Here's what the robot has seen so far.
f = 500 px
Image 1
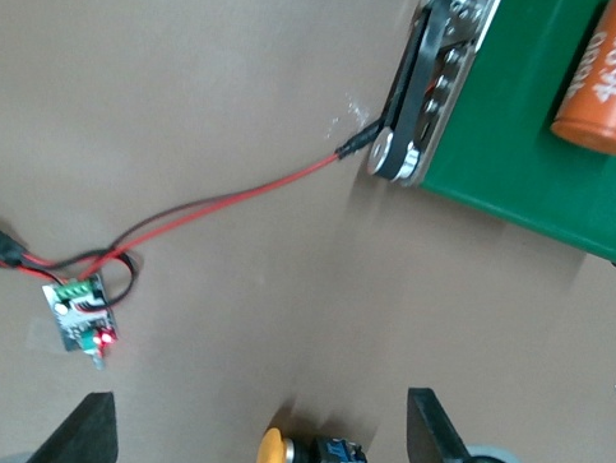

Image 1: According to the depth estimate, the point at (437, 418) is 13.1 cm from the camera.
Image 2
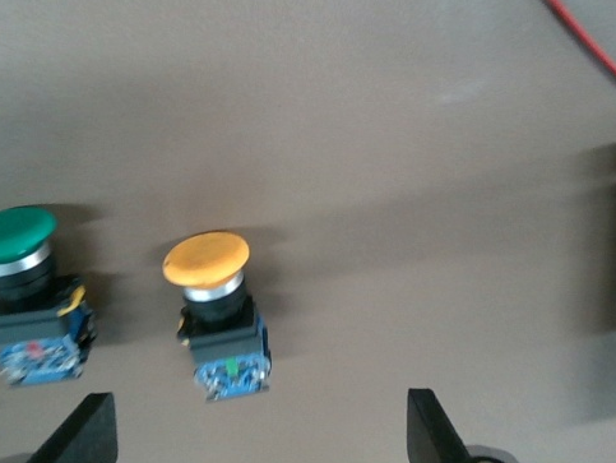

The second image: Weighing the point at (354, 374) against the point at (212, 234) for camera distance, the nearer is the point at (212, 234).
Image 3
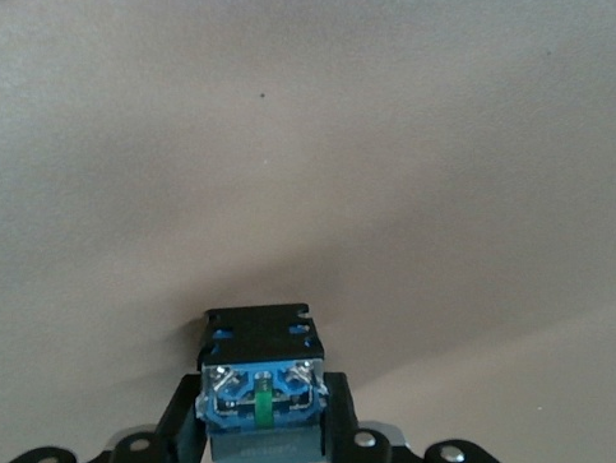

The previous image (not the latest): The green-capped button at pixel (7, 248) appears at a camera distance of 20.0 cm.
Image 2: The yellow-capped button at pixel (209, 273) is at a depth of 21.2 cm.
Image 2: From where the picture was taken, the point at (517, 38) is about 21.8 cm away.
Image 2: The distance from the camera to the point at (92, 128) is 21.2 cm.
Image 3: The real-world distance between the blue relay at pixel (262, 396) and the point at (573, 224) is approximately 11.8 cm.
